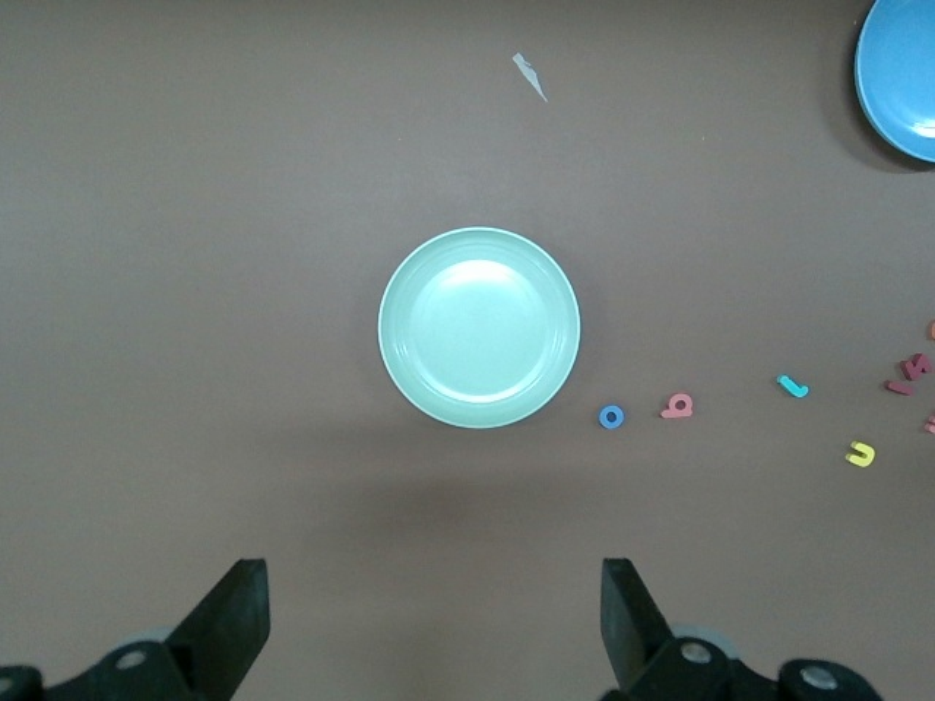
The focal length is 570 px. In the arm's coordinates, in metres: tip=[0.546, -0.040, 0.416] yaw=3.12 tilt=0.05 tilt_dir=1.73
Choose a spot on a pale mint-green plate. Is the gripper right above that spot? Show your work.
Pale mint-green plate: at (478, 324)
Spot straight below the gripper: (458, 362)
Offset right in the picture ~ 0.021 m
Offset up in the picture ~ 0.037 m
Picture right, in the arm's axes = (cos(yaw), sin(yaw)) = (cos(3.12), sin(3.12)) = (-1.000, 0.022)
Picture up, in the arm's axes = (-sin(yaw), cos(yaw)) = (-0.022, -1.000)
Move = offset right * picture right + offset up * picture up = 0.021 * (-1.000, 0.022) + 0.037 * (-0.022, -1.000) = (-0.022, -0.037) m
New position = tip + move = (0.546, -0.040) + (-0.022, -0.037) = (0.524, -0.077) m
Distance to move = sqrt((-0.022)**2 + (-0.037)**2) = 0.043 m
Lined up (within 0.02 m)? 0.043 >= 0.02, so no
